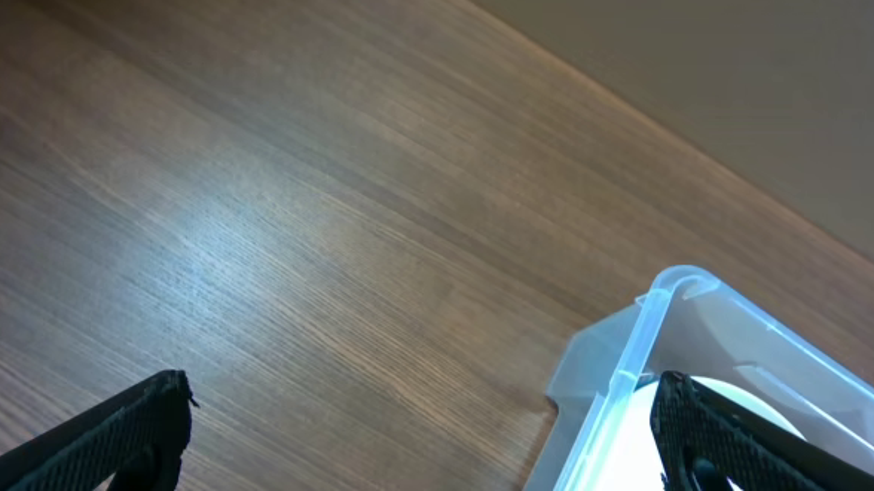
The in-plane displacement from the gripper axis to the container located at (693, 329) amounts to 18 centimetres right and 14 centimetres down.
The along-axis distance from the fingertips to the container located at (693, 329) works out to 19 centimetres.
